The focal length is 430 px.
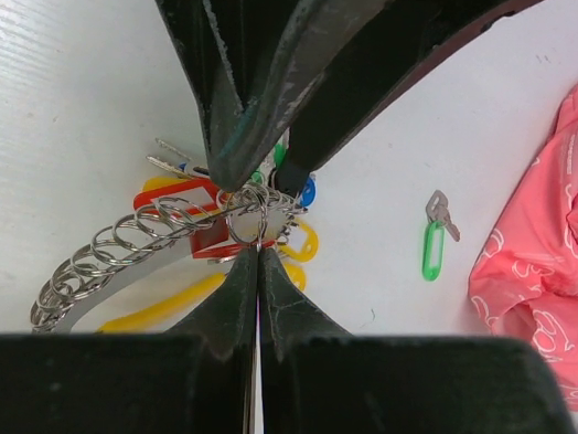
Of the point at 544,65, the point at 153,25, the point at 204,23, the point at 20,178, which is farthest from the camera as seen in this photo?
the point at 544,65

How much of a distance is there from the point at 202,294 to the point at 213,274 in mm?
13

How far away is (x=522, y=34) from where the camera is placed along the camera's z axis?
0.394 metres

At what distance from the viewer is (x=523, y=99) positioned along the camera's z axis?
40.6 centimetres

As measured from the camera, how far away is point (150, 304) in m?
0.227

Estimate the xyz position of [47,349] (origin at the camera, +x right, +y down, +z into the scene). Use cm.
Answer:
(-1.9, 1.0, 3.2)

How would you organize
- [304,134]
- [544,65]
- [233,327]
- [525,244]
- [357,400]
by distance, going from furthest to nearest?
[544,65] → [525,244] → [304,134] → [233,327] → [357,400]

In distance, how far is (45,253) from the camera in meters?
0.195

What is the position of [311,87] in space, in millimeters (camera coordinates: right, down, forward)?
(5, -29, 96)

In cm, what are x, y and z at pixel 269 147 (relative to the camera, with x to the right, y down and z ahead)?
(-0.5, -1.9, 11.6)

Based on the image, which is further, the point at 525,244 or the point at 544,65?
the point at 544,65

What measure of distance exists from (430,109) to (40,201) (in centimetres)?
27.7

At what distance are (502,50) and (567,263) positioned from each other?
196 mm

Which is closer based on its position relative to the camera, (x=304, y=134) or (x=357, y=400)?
(x=357, y=400)

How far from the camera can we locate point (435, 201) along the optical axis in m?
0.349

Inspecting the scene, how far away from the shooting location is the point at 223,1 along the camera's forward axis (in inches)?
3.80

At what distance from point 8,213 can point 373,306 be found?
24.2 centimetres

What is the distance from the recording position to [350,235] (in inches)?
11.90

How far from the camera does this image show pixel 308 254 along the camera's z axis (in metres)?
0.281

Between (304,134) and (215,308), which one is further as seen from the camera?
(304,134)

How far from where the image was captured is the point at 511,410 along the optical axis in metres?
0.031

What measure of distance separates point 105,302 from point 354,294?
0.558ft

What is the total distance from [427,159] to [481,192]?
78 millimetres
